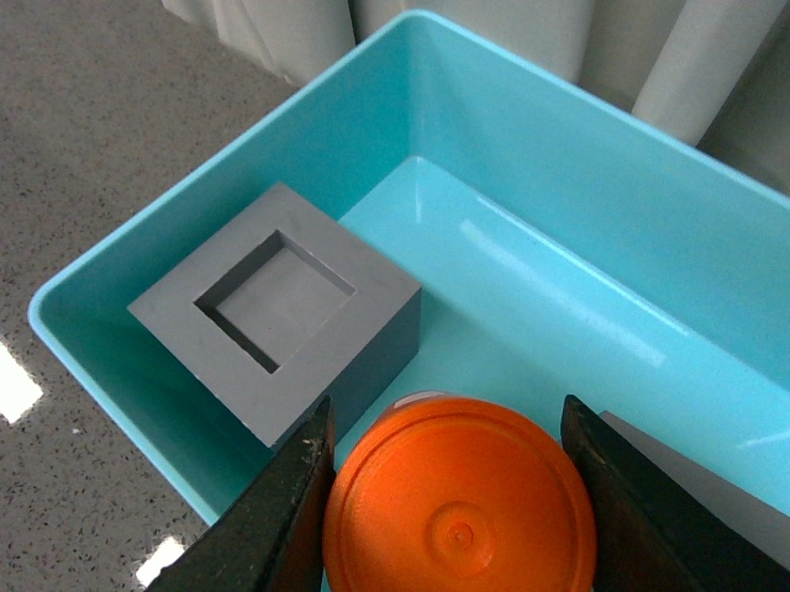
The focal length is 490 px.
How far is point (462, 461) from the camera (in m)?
0.08
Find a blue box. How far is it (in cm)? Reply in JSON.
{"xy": [594, 259], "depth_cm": 30.5}
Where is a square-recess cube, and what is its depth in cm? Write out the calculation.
Location: (284, 313)
Opposite edges: (213, 393), (362, 242)
Apparent size = √((362 - 213)² + (393 - 242)²) = 212 px
Real size ≈ 9.0 cm
Depth = focal length × real size / apparent size = 490 × 9.0 / 212 = 20.8 cm
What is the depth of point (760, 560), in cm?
6.0
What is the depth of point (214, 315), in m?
0.22
